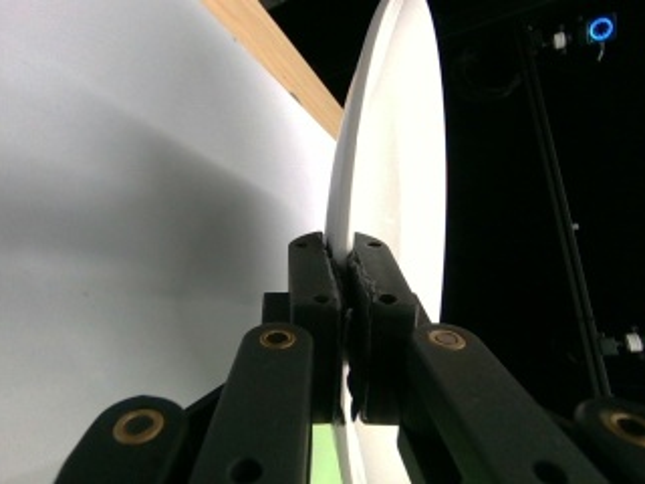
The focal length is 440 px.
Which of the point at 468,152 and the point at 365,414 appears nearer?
the point at 365,414

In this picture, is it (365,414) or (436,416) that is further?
(365,414)

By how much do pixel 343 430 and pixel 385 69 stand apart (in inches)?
6.38

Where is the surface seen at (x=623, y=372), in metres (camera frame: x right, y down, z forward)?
(0.790, 0.342, 1.189)

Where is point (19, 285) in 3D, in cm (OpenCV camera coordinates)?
(-8.7, 1.3, 12.0)

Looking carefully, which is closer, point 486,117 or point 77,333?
point 77,333

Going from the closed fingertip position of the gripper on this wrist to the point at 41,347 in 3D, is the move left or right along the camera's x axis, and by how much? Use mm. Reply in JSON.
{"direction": "left", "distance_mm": 86}

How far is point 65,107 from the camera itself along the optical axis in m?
0.144

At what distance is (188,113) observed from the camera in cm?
20.8

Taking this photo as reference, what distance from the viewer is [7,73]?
0.126 meters

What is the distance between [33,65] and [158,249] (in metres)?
0.077

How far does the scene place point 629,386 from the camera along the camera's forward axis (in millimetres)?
1182

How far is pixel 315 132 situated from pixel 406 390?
0.330 m

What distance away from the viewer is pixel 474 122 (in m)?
1.448

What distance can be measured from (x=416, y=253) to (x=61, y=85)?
0.590 feet

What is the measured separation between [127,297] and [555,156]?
4.669 feet

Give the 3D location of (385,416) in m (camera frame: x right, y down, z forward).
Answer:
(0.012, 0.033, 0.083)

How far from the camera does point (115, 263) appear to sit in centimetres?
15.5

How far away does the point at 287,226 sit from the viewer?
0.969ft

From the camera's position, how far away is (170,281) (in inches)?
7.13

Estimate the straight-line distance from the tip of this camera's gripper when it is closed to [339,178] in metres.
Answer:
0.026

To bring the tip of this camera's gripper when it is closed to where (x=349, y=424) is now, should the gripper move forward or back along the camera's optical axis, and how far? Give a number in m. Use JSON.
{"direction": "back", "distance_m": 0.026}

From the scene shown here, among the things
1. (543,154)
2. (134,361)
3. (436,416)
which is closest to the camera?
(436,416)

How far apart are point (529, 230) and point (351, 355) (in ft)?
4.528

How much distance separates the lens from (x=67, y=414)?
0.129 metres

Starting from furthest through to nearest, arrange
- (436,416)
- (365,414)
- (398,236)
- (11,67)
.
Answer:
(398,236), (11,67), (365,414), (436,416)

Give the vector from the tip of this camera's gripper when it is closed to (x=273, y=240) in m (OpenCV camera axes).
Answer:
(-0.034, -0.008, 0.160)
